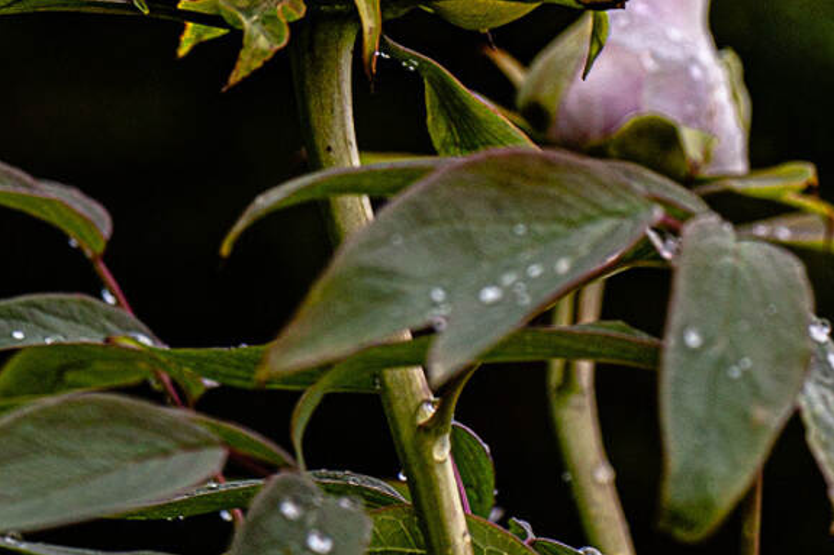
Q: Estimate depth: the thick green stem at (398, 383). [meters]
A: The distance between the lens and the thick green stem at (398, 383) is 0.412 m.
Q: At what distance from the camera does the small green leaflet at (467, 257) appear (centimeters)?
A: From the lens, the small green leaflet at (467, 257) is about 33.3 cm away.
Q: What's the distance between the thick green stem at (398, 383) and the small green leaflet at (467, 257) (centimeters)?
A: The distance from the thick green stem at (398, 383) to the small green leaflet at (467, 257) is 8.4 cm.
